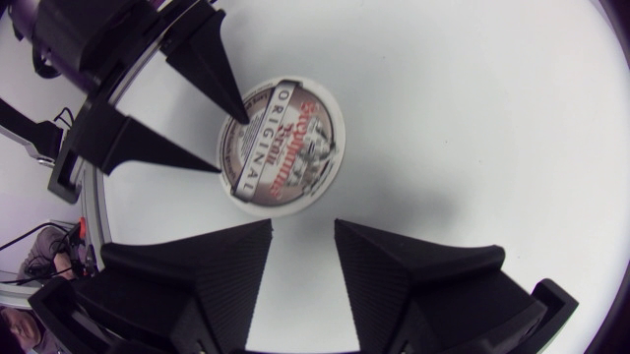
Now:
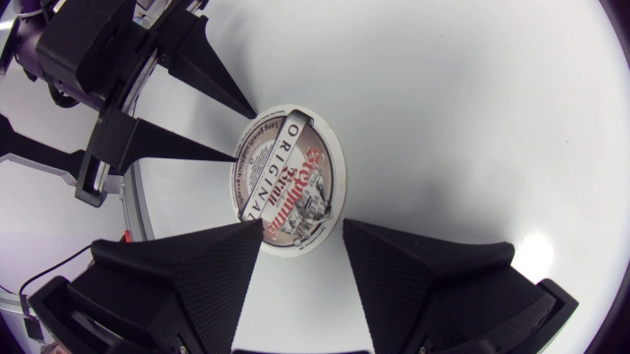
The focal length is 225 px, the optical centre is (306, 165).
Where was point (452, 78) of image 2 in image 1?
[441, 189]
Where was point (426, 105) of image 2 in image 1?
[410, 209]
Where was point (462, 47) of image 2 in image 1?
[460, 161]
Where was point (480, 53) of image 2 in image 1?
[474, 171]
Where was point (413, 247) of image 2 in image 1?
on the gripper
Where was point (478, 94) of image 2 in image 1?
[458, 210]
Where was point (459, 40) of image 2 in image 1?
[460, 153]
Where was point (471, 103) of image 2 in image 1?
[449, 216]
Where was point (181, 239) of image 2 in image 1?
on the gripper
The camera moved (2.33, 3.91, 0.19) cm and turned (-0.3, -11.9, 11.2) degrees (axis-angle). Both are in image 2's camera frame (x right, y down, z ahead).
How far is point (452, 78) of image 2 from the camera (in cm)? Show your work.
Match in image 1: (441, 189)
Lens distortion: too large to triangulate
Depth ≈ 8.7 cm
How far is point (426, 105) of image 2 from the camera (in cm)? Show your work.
Match in image 1: (410, 209)
Lens distortion: too large to triangulate
Depth ≈ 9.5 cm
